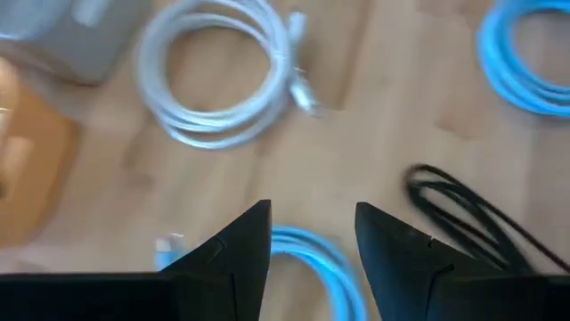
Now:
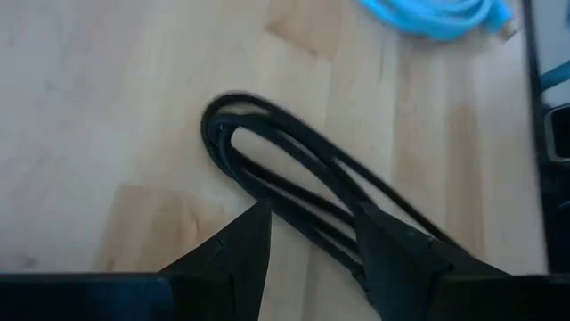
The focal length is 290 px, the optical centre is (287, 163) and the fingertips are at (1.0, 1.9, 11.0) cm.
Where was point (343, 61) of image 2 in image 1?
[489, 141]
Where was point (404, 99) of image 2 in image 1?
[538, 161]
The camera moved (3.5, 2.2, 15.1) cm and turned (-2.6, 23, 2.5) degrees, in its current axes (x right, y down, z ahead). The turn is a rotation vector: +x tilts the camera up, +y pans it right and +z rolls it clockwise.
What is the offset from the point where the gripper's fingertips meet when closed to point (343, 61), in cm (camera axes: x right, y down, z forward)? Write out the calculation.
In image 1: (489, 141)
Lens distortion: small
With the camera's turn undone = (489, 141) rotated by (2.6, -23, -2.5) degrees = (347, 127)
Shift in y = 127 − 61 = 66 px
Pixels from centre = 127 − 163 = -36 px
Depth = (focal length × move down − pixels from centre × move ahead) ÷ shift = (290 × 2.2 − (-36) × 15.1) ÷ 66 = (638 − (-543.6)) ÷ 66 = 1181.6 ÷ 66 = 17.9 cm
Right of the camera = (x − centre x) × depth ÷ focal length = (343 − 287) × 17.9 ÷ 290 = 3.5 cm
Down from the camera = (y − centre y) × depth ÷ focal length = (61 − 163) × 17.9 ÷ 290 = -6.3 cm
From the fingertips = (right, down, depth) − fingertips = (3.5, -6.3, 17.9) − (1.0, 1.9, 11.0) = (2.5, -8.2, 6.9) cm
Would the fingertips close on that exact spot? no
